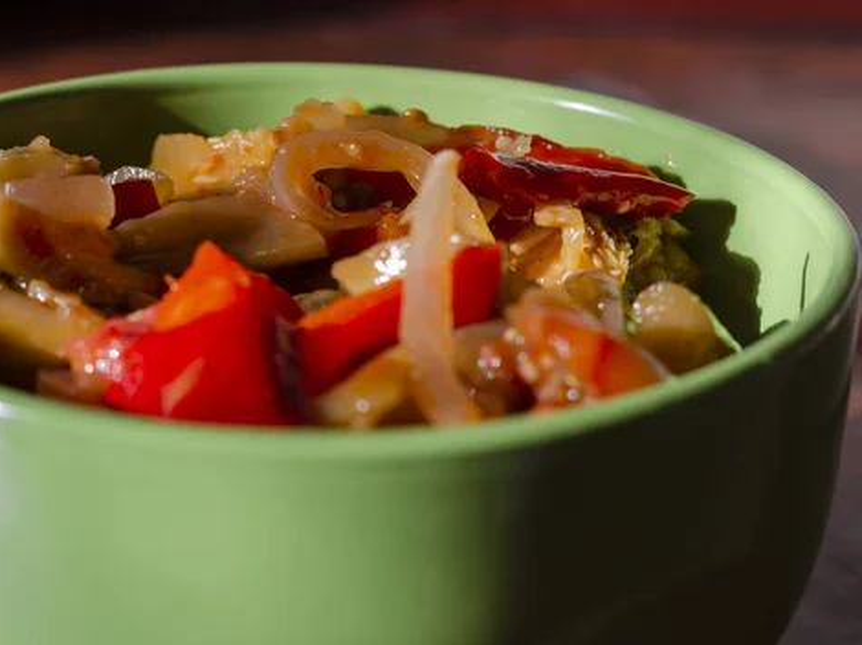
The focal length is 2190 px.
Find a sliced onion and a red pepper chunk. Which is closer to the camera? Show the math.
Sliced onion: at (433, 297), depth ≈ 26.4 cm
Red pepper chunk: at (567, 185), depth ≈ 31.7 cm
Comparison: 26.4 < 31.7
Closer to the camera: sliced onion
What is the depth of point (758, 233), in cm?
31.7
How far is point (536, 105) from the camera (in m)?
0.352
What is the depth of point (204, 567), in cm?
23.5
